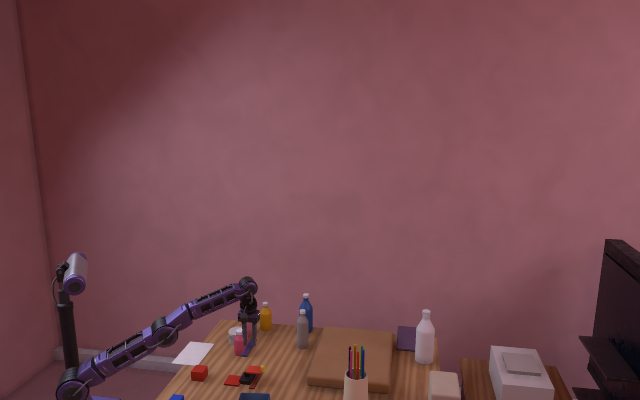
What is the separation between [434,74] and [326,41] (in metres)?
0.69

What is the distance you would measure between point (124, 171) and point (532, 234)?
2781 millimetres

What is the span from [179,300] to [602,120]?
9.995ft

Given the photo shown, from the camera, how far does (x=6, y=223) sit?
11.104ft

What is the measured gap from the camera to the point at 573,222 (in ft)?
10.00

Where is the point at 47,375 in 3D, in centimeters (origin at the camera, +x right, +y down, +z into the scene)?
(-203.0, 130.7, 369.6)

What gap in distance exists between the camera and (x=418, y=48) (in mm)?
2989

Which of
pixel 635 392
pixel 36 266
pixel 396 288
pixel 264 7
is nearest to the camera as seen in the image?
pixel 635 392

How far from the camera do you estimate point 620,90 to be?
9.329ft

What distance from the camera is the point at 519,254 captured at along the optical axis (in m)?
3.15

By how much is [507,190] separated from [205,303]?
204.6 centimetres

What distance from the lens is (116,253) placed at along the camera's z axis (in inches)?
144.80

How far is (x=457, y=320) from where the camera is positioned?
3.32 meters

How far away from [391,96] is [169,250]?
6.253 ft

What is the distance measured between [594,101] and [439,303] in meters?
1.55

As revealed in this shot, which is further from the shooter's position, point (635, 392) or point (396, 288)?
point (396, 288)

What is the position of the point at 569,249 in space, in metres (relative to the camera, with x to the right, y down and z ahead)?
(1.553, 0.308, 3.088)

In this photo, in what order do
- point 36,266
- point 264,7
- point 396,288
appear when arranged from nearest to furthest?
point 264,7, point 396,288, point 36,266

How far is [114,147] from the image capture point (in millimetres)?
3492

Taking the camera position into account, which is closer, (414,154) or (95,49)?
(414,154)

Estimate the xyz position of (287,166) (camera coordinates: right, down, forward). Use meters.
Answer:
(-0.216, -0.223, 3.296)

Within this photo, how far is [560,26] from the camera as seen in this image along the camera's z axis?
9.275ft

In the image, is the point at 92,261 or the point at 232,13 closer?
the point at 232,13
